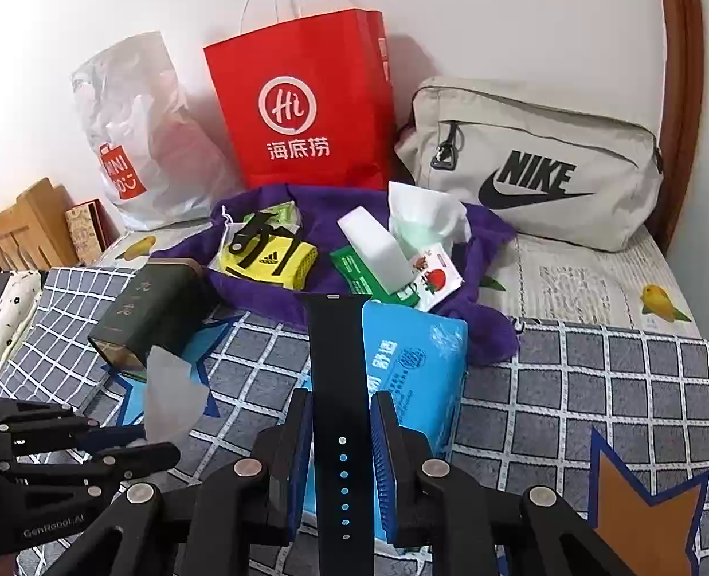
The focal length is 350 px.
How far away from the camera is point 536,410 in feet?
0.741

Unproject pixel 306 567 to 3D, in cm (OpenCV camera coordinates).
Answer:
(-2.8, 17.0, 16.4)

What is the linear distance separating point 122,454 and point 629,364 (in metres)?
0.371

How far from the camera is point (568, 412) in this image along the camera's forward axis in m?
0.219

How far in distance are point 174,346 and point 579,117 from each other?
1.713 feet

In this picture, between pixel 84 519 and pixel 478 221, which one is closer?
pixel 84 519

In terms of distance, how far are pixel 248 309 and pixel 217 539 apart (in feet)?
1.003

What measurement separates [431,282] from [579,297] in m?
0.166

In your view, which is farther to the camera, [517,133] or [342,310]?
[517,133]

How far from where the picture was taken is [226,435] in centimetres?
24.6

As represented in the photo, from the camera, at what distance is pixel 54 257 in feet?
2.557

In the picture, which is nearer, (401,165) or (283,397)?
(283,397)

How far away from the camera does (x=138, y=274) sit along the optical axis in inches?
13.07

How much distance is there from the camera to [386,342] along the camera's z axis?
0.224 meters

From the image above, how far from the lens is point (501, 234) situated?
339mm

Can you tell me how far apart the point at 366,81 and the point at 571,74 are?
0.331 metres

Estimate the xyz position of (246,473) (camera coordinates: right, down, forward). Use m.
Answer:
(-0.025, 0.043, 0.071)

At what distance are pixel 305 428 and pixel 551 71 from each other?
580mm

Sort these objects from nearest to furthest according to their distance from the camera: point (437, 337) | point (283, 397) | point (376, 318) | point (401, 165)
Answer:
point (437, 337), point (376, 318), point (283, 397), point (401, 165)

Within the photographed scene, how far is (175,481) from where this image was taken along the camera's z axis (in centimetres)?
21.3

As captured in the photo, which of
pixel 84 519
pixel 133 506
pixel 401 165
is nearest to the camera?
pixel 133 506

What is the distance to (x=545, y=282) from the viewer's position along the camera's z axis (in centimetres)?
33.4

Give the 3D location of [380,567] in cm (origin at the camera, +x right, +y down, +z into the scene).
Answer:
(1.7, 16.4, 16.0)
